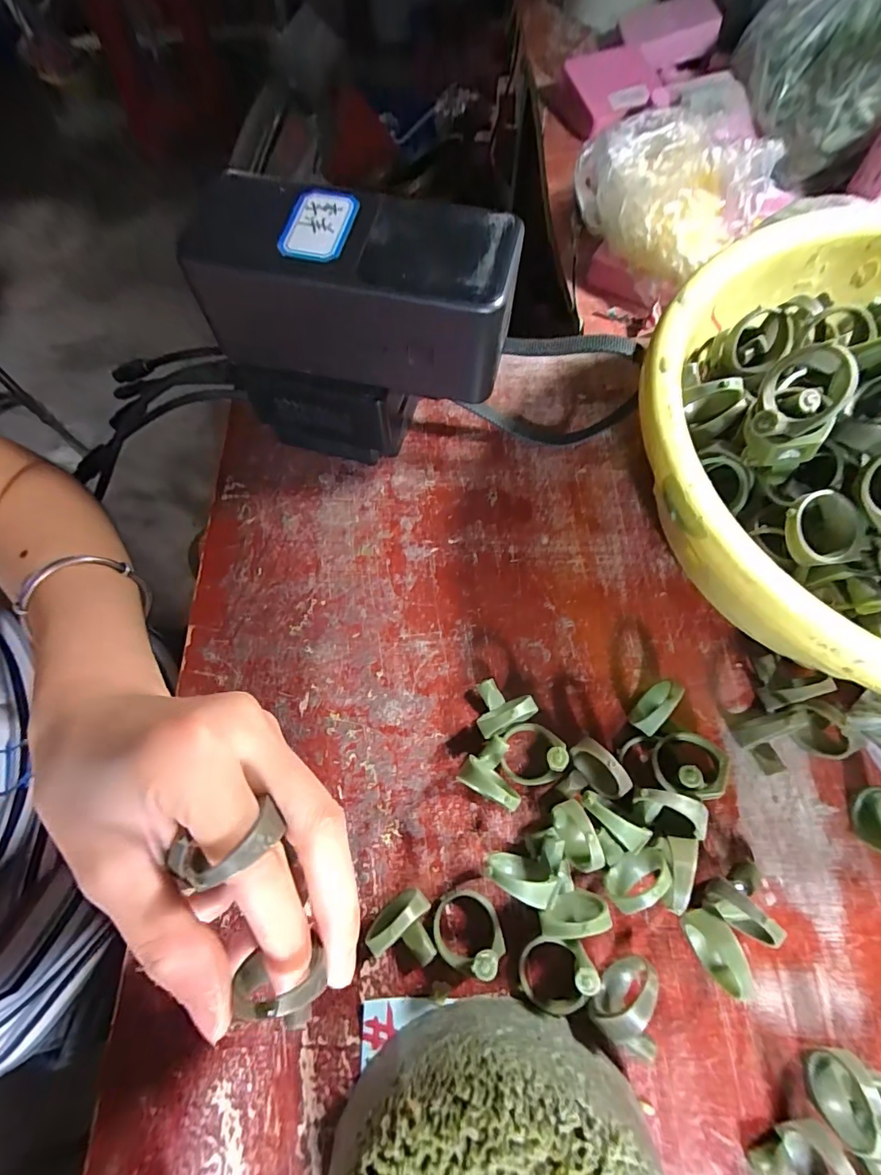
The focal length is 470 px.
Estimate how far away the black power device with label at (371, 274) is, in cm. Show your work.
Endpoints: (176, 256), (512, 310)
Physical span ≈ 14.6 cm
Span in the image = √((512 − 176)² + (310 − 256)²) = 340 px
Depth = focal length × physical span ÷ span in the image = 470 × 14.6 ÷ 340 = 20.2 cm
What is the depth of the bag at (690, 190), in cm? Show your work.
Endpoints: (579, 157), (755, 223)
Physical span ≈ 12.1 cm
Span in the image = √((755 − 579)² + (223 − 157)²) = 188 px
Depth = focal length × physical span ÷ span in the image = 470 × 12.1 ÷ 188 = 30.2 cm
